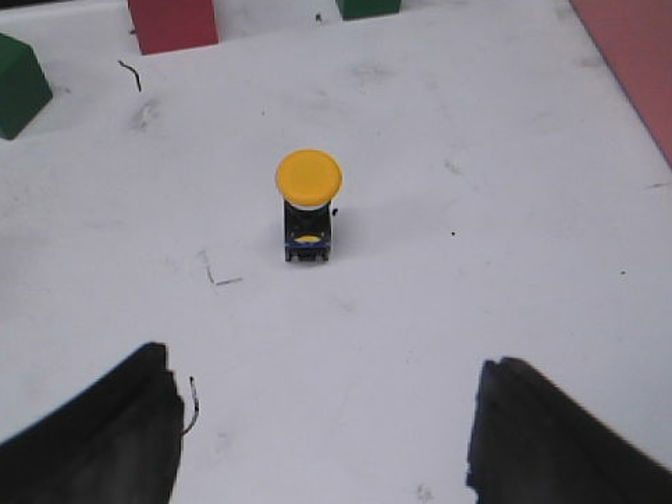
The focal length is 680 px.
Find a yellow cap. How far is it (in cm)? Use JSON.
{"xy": [309, 174], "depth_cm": 38.2}
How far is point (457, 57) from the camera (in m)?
0.540
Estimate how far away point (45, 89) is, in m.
0.484
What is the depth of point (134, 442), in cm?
9.5
